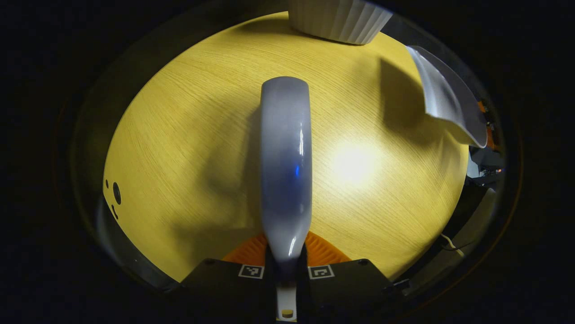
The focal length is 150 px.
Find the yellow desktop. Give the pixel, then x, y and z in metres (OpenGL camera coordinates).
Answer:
[189, 134], at (-0.096, 0.033, -0.115)

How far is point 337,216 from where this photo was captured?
0.12 m

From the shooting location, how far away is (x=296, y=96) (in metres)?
0.09

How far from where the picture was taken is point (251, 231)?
0.11 meters

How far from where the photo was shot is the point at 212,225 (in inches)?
4.47

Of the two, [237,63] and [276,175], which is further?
[237,63]

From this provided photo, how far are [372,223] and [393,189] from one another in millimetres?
45

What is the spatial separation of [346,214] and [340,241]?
0.108 feet

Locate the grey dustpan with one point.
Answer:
(448,101)

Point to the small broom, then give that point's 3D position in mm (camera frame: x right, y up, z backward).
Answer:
(286, 158), at (0, 4, -85)

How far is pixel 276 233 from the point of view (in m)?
0.09

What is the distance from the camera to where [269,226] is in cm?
8.8

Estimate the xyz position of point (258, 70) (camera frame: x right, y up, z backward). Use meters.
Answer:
(-0.030, 0.113, -0.121)

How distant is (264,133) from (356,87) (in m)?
0.12

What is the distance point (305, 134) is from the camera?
0.294ft

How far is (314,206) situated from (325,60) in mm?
181

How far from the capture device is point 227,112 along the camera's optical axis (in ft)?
0.38

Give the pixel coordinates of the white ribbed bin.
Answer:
(341,20)

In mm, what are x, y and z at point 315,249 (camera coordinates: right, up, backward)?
(21, -72, -88)

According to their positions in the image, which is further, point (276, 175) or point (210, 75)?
point (210, 75)
